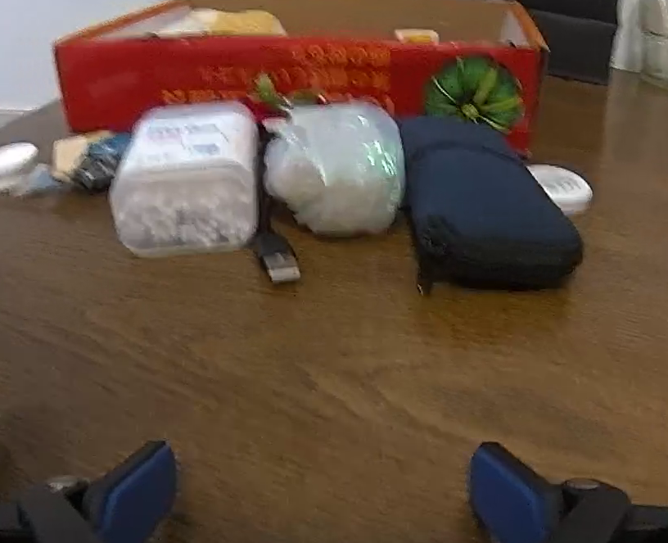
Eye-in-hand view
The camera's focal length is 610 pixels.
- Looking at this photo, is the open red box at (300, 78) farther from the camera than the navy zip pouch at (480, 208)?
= Yes.
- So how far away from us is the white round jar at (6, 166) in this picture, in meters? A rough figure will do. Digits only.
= 0.34
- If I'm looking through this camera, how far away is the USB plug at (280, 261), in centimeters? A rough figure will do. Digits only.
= 25
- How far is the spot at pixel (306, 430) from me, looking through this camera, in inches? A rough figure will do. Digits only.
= 7
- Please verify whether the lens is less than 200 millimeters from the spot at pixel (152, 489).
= Yes.
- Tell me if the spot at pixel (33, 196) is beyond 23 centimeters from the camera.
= Yes.
